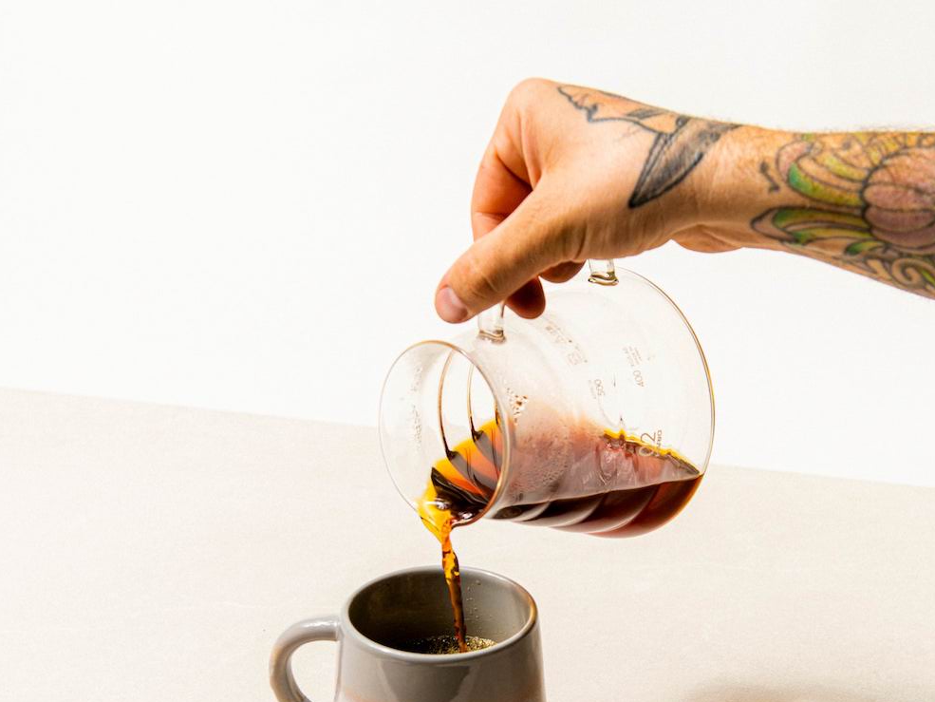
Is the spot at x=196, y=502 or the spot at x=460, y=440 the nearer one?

The spot at x=460, y=440.

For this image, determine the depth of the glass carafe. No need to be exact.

0.91 m.

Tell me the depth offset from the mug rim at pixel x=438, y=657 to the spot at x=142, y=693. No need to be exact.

0.15 m.

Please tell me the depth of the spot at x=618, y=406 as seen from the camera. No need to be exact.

0.93 m.

